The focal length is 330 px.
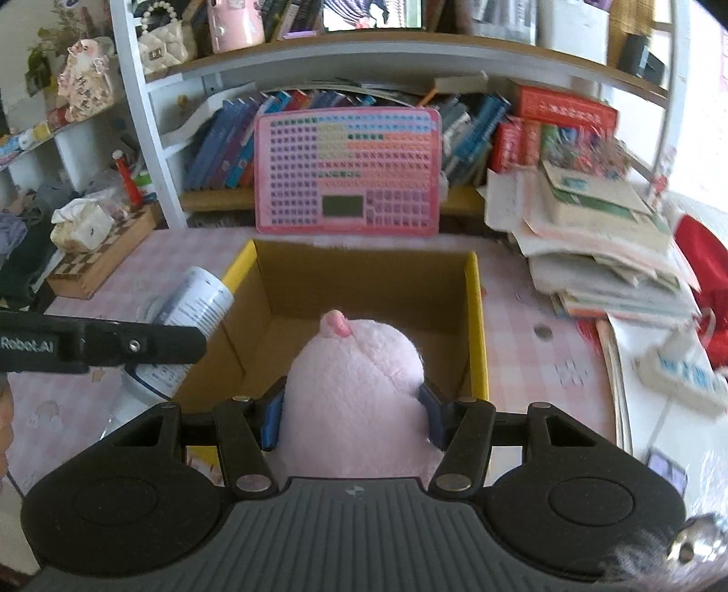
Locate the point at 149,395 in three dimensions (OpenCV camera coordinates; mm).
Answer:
(-101, 46, 145)

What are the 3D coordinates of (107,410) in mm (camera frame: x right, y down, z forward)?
(-311, 137, 340)

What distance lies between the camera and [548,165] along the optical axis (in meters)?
0.483

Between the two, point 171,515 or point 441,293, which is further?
point 441,293

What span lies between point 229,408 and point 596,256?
43.8cm

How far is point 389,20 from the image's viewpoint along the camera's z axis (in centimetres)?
36.6

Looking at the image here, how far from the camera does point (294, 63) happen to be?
2.017ft

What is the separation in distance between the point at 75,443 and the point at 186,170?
59.5 cm

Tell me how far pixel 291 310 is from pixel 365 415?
335 mm

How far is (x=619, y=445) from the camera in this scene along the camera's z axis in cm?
25.3

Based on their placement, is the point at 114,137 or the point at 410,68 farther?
the point at 114,137

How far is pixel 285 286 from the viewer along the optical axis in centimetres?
40.1

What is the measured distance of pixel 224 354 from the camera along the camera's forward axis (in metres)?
0.326

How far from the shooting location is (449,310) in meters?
0.368

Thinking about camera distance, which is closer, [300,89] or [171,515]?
[171,515]

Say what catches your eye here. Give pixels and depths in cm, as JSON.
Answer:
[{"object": "pink plush toy", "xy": [355, 387], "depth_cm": 11.2}, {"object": "pink checked tabletop", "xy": [523, 351], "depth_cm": 37.2}]

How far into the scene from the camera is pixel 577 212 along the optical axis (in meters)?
0.372

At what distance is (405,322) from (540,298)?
21.1 centimetres
